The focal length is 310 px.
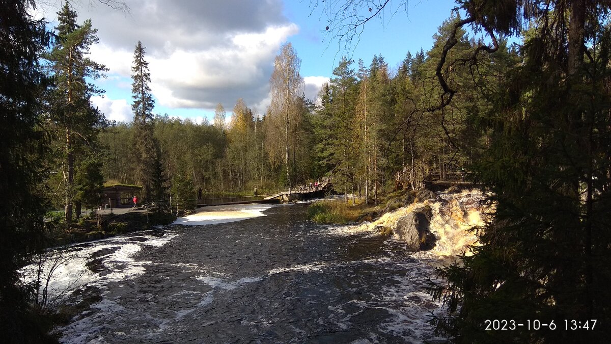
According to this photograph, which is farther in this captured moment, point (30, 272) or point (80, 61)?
point (80, 61)

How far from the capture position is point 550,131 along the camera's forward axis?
2.68 meters

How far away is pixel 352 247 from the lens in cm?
1415

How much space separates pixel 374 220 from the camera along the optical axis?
19.8m

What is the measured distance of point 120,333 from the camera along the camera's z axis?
23.0 feet

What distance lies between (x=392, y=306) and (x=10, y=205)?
8182 millimetres

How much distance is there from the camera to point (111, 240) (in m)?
17.5

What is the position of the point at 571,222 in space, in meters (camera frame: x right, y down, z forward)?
(1.98, 0.37, 2.29)

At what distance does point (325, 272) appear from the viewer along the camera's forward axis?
10.8m

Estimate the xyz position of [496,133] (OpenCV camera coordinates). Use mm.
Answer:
(2332, -472, 3754)

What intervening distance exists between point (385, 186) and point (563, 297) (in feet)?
98.0

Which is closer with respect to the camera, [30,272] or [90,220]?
[30,272]

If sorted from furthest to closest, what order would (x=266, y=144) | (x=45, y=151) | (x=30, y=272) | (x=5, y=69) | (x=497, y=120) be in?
(x=266, y=144), (x=30, y=272), (x=45, y=151), (x=5, y=69), (x=497, y=120)

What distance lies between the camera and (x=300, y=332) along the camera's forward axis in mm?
6859

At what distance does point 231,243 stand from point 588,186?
15.2 metres

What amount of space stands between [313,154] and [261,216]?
66.6 ft

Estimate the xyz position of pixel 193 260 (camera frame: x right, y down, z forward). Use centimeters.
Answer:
(-476, 375, 1311)

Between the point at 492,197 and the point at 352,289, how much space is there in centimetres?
701

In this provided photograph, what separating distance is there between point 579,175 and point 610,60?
2.72m

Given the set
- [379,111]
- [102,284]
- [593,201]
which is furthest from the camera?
[379,111]

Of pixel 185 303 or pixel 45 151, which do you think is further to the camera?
pixel 185 303

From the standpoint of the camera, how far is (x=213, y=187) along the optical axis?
52.0 m

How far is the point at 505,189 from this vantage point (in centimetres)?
339
